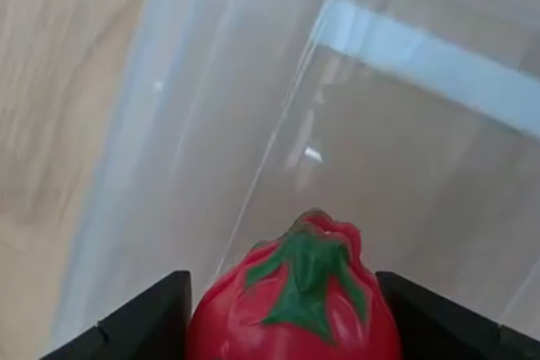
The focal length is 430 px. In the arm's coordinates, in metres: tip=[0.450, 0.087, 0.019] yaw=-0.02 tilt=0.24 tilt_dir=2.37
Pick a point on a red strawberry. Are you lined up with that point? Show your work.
Red strawberry: at (293, 348)
Spot straight below the gripper: (288, 294)
Gap right in the image ≈ 0.004 m
Gap up in the image ≈ 0.003 m
Image right, in the arm's axes = (cos(yaw), sin(yaw)) = (cos(-0.02), sin(-0.02)) = (1.000, -0.020)
Image up, in the arm's axes = (-sin(yaw), cos(yaw)) = (0.020, 1.000)
Move = gap right * image right + gap up * image up = 0.004 * (1.000, -0.020) + 0.003 * (0.020, 1.000) = (0.004, 0.003) m
Target = tip + move = (0.450, 0.087) + (0.004, 0.003) = (0.454, 0.090) m
Distance to move = sqrt(0.004^2 + 0.003^2) = 0.005 m
Lined up (within 0.02 m)? 0.005 < 0.02, so yes
